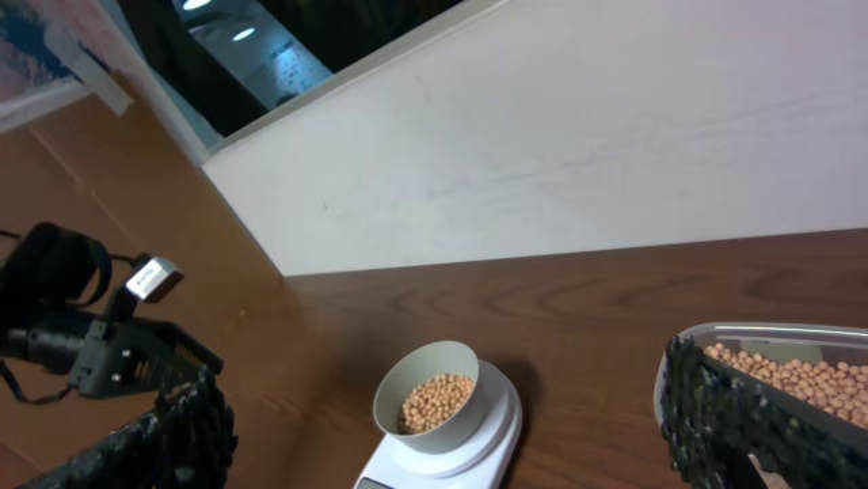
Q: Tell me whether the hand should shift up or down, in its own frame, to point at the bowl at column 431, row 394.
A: down
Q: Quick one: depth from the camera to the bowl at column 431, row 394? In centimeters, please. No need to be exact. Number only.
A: 48
